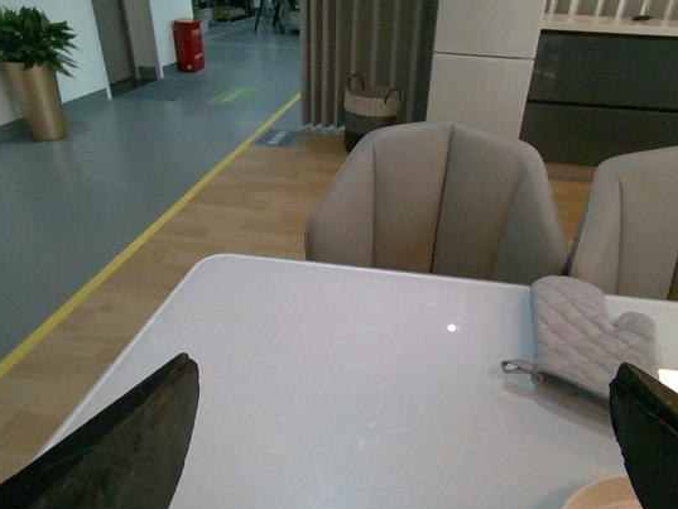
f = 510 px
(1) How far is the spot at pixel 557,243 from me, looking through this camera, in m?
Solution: Approximately 0.809m.
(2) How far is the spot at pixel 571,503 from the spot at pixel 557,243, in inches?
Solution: Just about 19.2in.
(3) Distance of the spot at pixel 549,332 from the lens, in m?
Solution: Depth: 0.615m.
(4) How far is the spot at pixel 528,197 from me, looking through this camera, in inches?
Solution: The camera is 32.2in from the spot at pixel 528,197.
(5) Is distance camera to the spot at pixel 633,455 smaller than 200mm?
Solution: yes
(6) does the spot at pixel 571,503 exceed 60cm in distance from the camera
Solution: no
